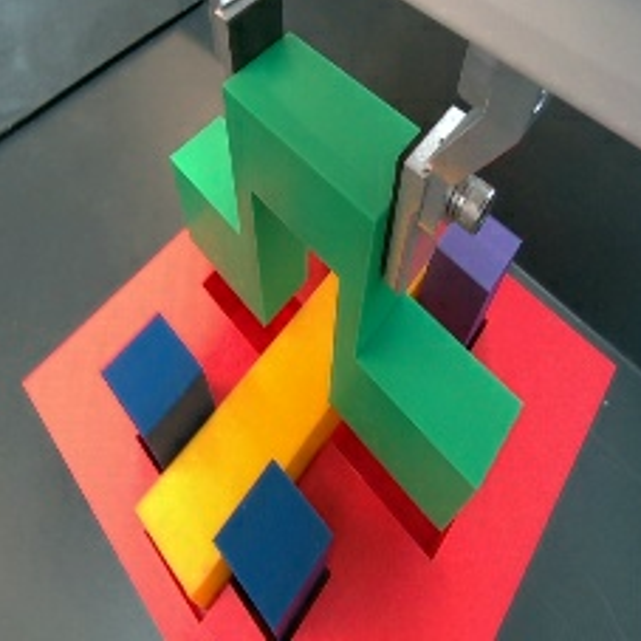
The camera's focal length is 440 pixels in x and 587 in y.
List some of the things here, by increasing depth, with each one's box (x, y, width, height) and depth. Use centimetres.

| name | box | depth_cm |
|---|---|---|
| blue block | [215, 463, 118, 172] | 15.1 |
| blue block | [102, 316, 113, 153] | 17.6 |
| red board | [25, 234, 588, 407] | 19.4 |
| yellow block | [138, 274, 201, 333] | 19.9 |
| purple block | [418, 217, 102, 128] | 20.1 |

